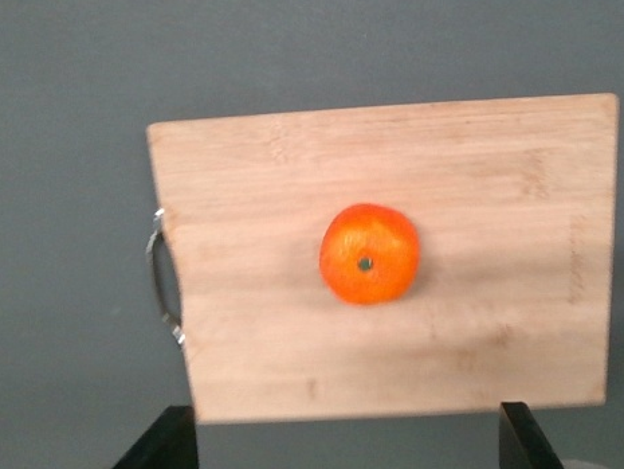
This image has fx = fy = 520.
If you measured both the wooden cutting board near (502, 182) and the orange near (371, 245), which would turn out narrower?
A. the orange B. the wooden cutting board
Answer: A
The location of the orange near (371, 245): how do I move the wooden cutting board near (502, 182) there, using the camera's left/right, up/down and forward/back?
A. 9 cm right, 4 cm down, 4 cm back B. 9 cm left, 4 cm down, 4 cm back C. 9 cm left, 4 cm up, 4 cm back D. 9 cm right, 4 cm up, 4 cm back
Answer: B
